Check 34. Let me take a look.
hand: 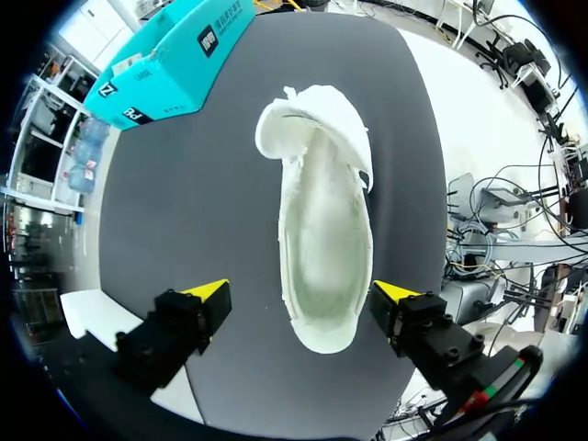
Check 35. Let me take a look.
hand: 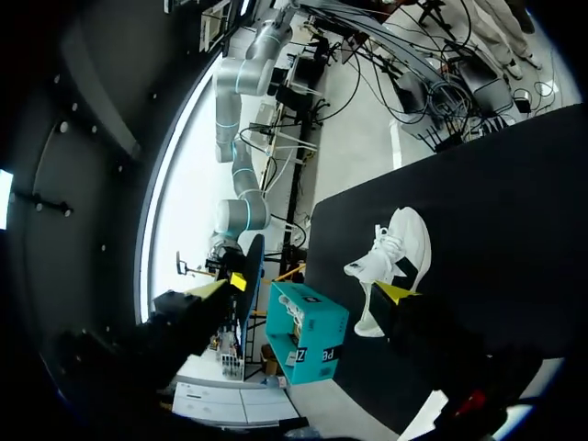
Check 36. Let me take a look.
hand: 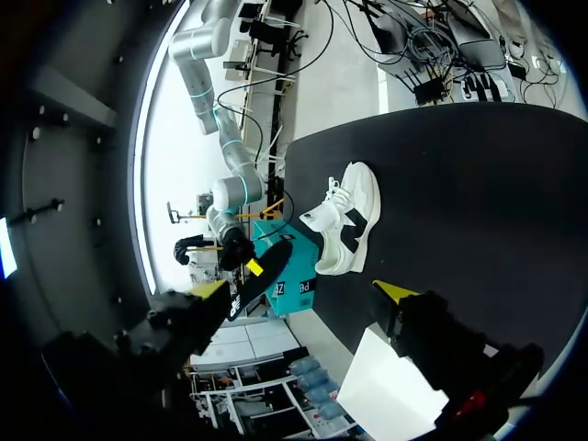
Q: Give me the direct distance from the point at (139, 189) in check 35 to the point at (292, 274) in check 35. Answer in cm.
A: 291.2 cm.
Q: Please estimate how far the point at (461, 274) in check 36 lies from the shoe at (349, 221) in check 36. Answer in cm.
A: 27.1 cm.
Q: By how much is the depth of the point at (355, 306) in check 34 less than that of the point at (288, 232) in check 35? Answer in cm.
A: 343.0 cm.
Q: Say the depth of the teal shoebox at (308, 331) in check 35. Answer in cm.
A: 47.6 cm.
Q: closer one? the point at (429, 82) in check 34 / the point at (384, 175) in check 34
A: The point at (384, 175) in check 34.
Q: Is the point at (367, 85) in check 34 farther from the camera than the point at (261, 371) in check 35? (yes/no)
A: No.
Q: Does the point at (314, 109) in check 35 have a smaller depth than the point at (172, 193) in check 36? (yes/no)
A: No.
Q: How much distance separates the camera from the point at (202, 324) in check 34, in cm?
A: 7.0 cm.
